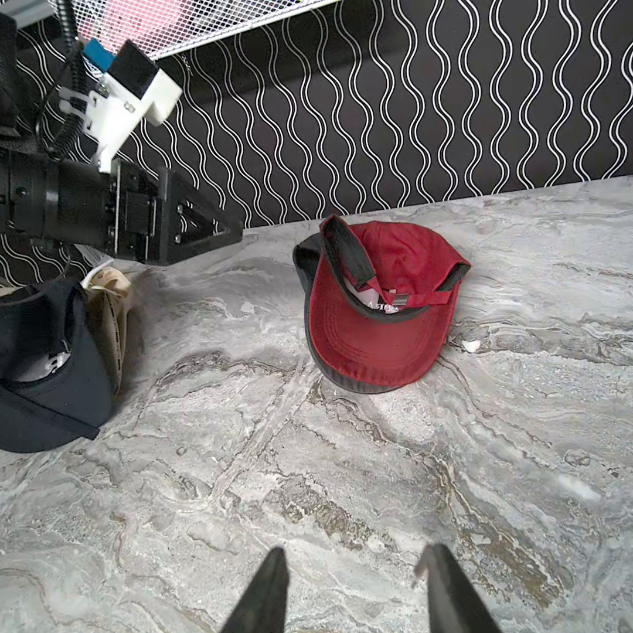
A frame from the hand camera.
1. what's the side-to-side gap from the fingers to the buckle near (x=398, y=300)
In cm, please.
Roughly 4.4 centimetres right for the buckle near (x=398, y=300).
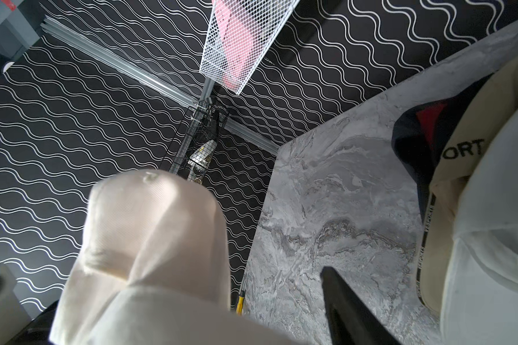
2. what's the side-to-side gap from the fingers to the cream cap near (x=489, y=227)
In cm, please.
Roughly 15.7 centimetres right for the cream cap near (x=489, y=227).
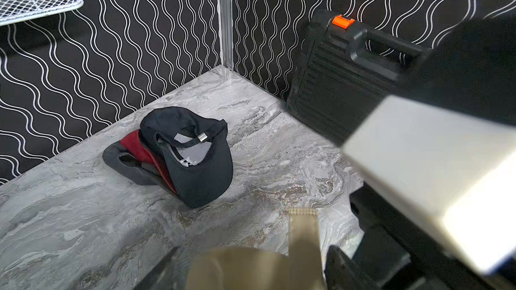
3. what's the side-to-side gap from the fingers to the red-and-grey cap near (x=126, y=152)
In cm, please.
Roughly 28.2 centimetres left for the red-and-grey cap near (x=126, y=152).
